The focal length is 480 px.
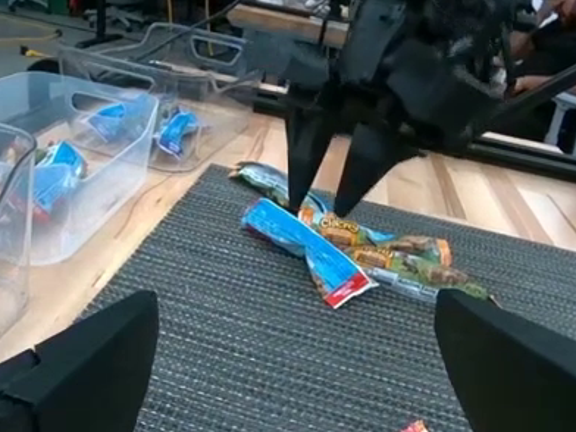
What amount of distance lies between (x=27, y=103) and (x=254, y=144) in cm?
26.9

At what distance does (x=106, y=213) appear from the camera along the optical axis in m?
0.404

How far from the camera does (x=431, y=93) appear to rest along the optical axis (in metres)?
0.294

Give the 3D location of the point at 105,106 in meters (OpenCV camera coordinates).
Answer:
(-0.185, -0.110, 0.471)

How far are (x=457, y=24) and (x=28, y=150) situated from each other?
25.7 cm

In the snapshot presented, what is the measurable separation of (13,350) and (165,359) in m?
0.088

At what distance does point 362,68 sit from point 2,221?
0.234 meters

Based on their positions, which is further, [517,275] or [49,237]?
[517,275]

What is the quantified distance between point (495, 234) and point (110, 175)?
0.393 metres

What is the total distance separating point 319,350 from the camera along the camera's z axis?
315 millimetres

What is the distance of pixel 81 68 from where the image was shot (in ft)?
1.513

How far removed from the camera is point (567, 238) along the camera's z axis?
0.540 metres

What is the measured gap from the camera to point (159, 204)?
0.438m

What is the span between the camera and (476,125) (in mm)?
312

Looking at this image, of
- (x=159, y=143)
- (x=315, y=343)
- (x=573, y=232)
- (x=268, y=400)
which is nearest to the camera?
(x=268, y=400)

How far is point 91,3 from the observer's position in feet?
16.610

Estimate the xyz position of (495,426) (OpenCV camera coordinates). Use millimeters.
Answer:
(37, 38, 86)

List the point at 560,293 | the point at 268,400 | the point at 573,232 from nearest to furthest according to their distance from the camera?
the point at 268,400 < the point at 560,293 < the point at 573,232

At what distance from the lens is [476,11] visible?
0.291 meters

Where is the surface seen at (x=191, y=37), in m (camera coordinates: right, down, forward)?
(-0.130, -0.238, 0.635)

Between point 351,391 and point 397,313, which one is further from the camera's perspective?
point 397,313
